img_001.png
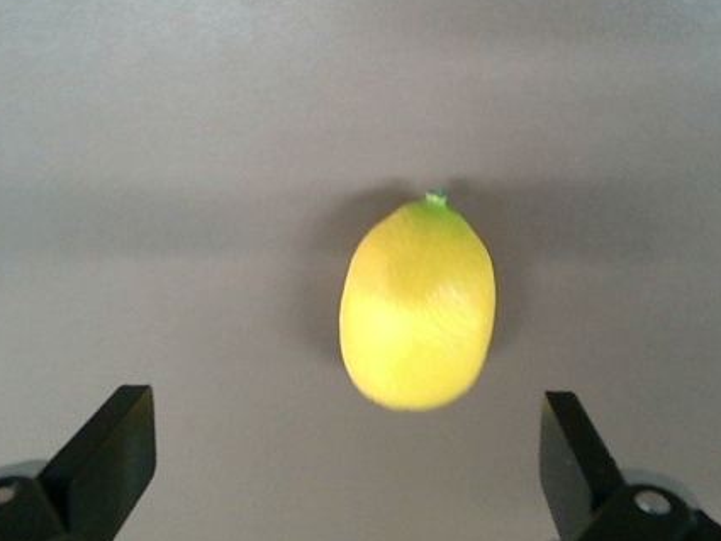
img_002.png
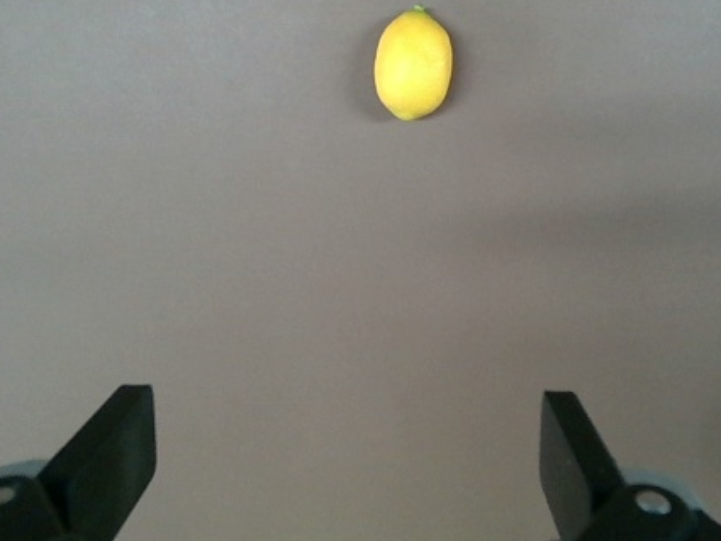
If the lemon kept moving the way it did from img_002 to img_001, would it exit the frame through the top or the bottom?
The bottom

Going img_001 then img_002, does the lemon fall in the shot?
No

